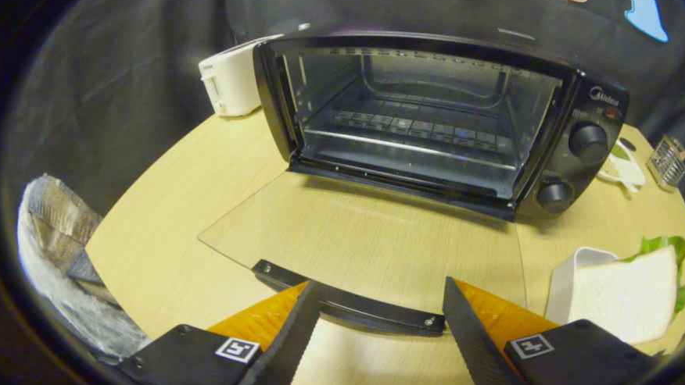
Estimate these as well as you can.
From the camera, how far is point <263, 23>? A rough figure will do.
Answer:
0.64 metres, roughly.
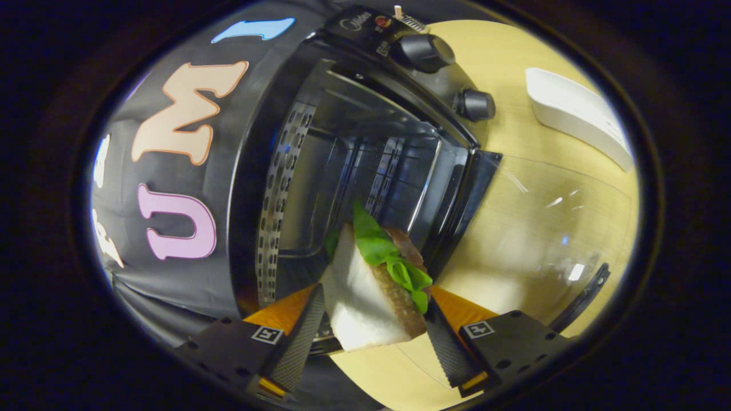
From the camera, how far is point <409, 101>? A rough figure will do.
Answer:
0.09 metres, roughly.
